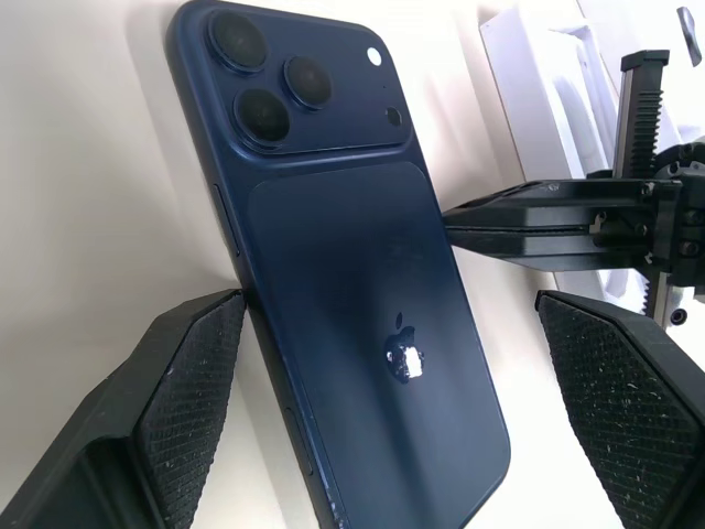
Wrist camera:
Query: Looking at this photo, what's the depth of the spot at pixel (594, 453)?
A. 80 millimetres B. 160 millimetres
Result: A. 80 millimetres
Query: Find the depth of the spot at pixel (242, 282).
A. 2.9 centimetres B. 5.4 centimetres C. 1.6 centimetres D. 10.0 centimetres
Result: D. 10.0 centimetres
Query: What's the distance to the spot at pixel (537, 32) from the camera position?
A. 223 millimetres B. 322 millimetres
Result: A. 223 millimetres
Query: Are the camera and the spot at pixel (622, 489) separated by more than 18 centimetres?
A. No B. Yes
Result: A. No
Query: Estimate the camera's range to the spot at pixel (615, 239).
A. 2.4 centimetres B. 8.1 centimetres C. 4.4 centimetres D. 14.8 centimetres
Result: D. 14.8 centimetres
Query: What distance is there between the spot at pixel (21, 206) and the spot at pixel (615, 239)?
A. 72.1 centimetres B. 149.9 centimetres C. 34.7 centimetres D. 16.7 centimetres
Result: D. 16.7 centimetres
